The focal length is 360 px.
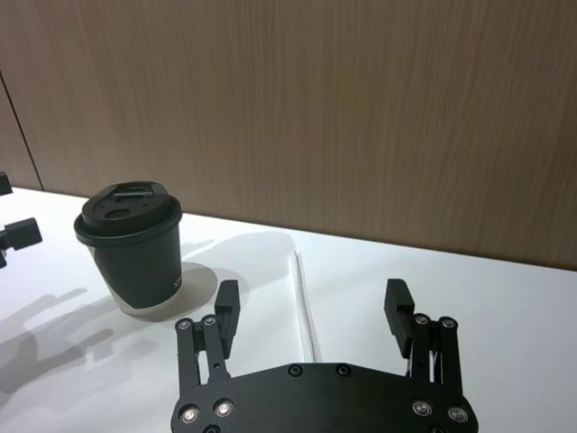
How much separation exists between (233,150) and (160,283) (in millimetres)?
192

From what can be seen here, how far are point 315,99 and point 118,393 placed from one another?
0.324 metres

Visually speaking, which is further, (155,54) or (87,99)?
(87,99)

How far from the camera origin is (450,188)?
1.235 ft

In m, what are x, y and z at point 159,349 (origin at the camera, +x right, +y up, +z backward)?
(-0.112, -0.116, -0.310)

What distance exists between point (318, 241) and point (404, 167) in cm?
13.4

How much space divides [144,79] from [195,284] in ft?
0.842

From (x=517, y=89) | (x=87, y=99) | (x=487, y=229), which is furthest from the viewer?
(x=87, y=99)

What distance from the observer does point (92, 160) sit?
1.753 ft

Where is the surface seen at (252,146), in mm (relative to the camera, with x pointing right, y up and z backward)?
(-40, 85, -429)

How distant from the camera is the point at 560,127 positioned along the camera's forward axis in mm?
313

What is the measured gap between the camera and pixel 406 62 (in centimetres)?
32.7

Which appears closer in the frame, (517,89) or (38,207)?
(517,89)

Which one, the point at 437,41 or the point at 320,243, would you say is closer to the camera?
the point at 437,41

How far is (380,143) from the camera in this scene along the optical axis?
37.6 centimetres

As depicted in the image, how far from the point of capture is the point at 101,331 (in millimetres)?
326

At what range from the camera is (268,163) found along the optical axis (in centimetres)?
43.4

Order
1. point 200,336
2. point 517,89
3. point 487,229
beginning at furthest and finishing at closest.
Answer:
point 487,229, point 517,89, point 200,336

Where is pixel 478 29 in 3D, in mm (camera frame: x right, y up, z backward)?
(162, 158, -296)

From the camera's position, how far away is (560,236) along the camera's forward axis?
36.6cm

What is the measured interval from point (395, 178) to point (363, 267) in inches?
4.12

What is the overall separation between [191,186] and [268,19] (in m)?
0.240

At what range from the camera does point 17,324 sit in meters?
0.334
